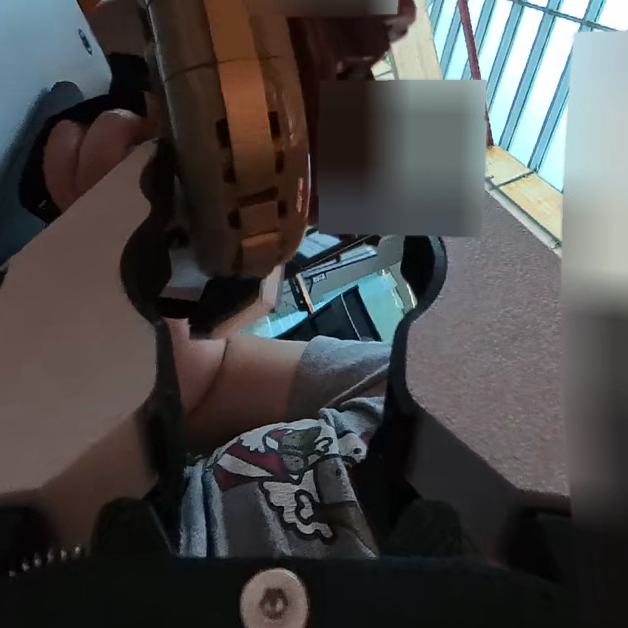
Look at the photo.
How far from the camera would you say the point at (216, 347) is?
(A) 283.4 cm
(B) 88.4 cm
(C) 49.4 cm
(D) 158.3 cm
(C) 49.4 cm
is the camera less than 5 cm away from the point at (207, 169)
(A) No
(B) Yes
(A) No
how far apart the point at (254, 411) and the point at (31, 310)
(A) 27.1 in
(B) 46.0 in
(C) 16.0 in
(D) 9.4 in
(C) 16.0 in
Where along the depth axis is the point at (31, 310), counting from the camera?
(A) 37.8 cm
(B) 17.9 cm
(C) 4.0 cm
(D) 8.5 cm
(D) 8.5 cm
